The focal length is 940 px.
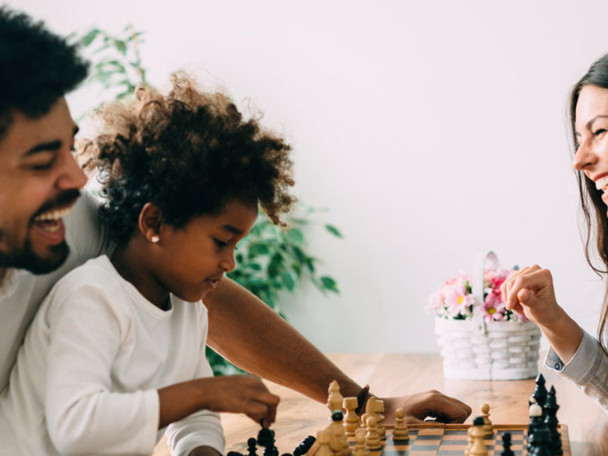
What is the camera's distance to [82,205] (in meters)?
1.53

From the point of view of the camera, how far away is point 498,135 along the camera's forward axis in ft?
12.9

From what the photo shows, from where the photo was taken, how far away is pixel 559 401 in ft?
6.38

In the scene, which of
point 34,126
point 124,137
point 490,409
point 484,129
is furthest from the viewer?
point 484,129

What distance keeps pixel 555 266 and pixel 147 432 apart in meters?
2.98

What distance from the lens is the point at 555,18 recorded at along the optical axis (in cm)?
384

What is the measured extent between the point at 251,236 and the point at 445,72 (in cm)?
107

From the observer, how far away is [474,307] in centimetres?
228

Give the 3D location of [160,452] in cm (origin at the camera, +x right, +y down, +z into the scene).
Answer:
(-24, 37, 158)

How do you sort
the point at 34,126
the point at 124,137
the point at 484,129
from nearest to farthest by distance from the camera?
the point at 34,126, the point at 124,137, the point at 484,129

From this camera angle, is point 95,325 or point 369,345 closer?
point 95,325

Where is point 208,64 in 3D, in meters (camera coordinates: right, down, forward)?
(-0.42, -0.73, 4.21)

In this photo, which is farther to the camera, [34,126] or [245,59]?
[245,59]

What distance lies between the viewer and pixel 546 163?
3.88 m

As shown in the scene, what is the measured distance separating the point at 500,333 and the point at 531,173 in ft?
5.91

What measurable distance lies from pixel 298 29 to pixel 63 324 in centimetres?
301

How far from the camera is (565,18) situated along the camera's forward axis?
3824mm

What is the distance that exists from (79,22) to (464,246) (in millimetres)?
1992

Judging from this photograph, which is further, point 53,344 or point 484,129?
point 484,129

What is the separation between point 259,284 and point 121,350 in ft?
8.45

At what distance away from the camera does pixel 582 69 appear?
151 inches

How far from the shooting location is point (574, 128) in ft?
5.99

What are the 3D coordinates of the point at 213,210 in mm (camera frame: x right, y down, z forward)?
(-134, -25, 1399)
